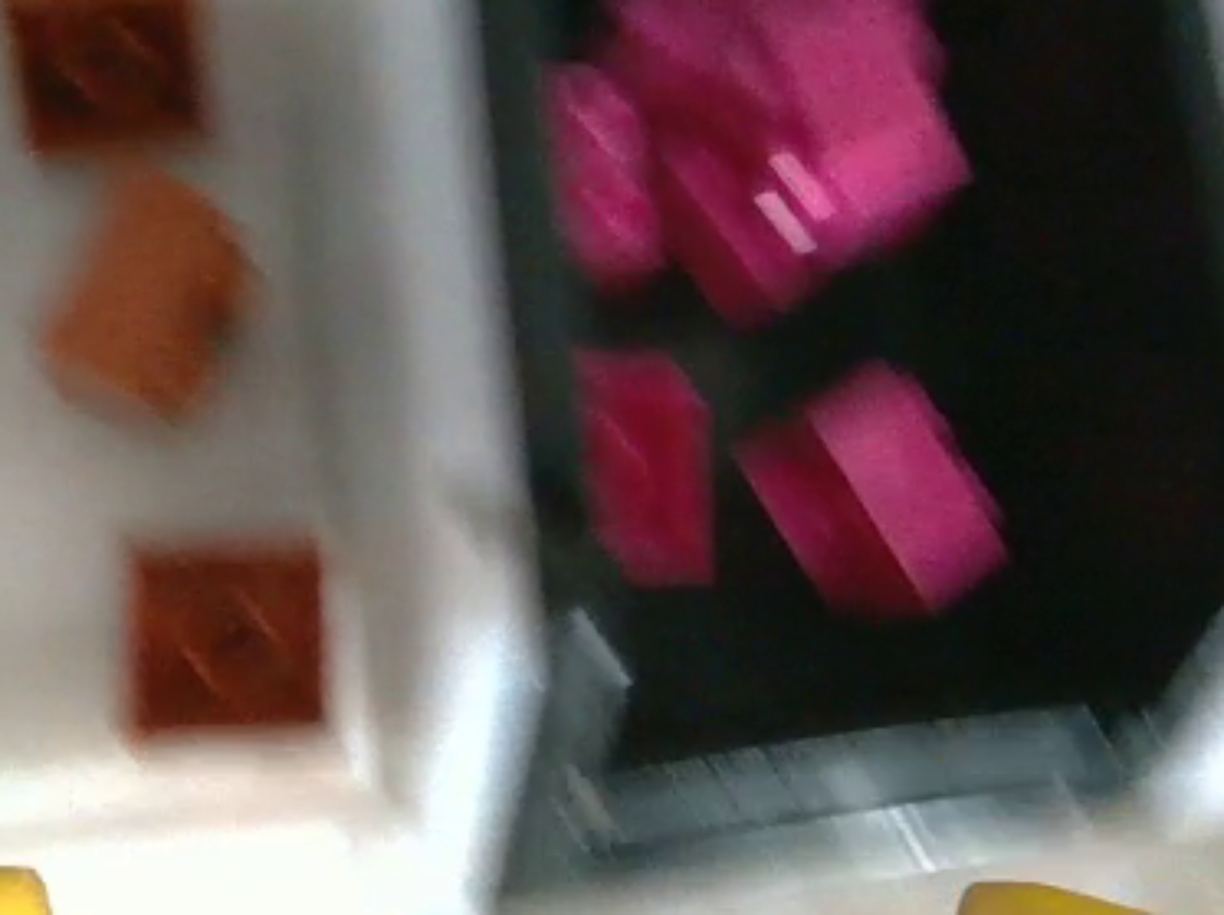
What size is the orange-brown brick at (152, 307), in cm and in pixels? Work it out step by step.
Physical size ≈ 3.6 cm
Endpoints: (107, 405), (204, 196)
Size in pixels = √((204 - 107)² + (405 - 196)²) = 230 px
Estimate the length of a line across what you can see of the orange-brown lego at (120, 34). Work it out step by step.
Physical size ≈ 3.0 cm
Endpoints: (12, 48), (204, 24)
Size in pixels = √((204 - 12)² + (48 - 24)²) = 193 px
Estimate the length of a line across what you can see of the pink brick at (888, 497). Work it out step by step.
Physical size ≈ 3.6 cm
Endpoints: (794, 555), (959, 454)
Size in pixels = √((959 - 794)² + (555 - 454)²) = 193 px
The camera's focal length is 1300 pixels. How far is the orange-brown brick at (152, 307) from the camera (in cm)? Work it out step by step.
Depth = focal length · physical size / size in pixels = 1300 · 3.6 / 230 = 20.3 cm
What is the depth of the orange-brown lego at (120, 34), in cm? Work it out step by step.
Depth = focal length · physical size / size in pixels = 1300 · 3.0 / 193 = 20.2 cm
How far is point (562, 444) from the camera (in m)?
0.155
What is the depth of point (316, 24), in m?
0.211
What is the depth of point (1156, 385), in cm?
20.2
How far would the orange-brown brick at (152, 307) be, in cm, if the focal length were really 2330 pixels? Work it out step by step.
Depth = focal length · physical size / size in pixels = 2330 · 3.6 / 230 = 36.5 cm
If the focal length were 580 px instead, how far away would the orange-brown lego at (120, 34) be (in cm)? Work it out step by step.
Depth = focal length · physical size / size in pixels = 580 · 3.0 / 193 = 9.0 cm
